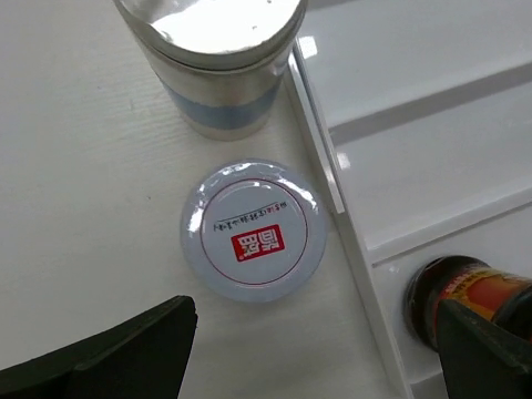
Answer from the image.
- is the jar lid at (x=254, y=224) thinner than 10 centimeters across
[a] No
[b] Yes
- [b] Yes
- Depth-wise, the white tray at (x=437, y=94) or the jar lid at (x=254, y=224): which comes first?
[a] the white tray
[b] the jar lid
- [b] the jar lid
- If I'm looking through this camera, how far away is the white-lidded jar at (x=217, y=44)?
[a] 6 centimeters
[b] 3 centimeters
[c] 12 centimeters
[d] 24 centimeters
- [c] 12 centimeters
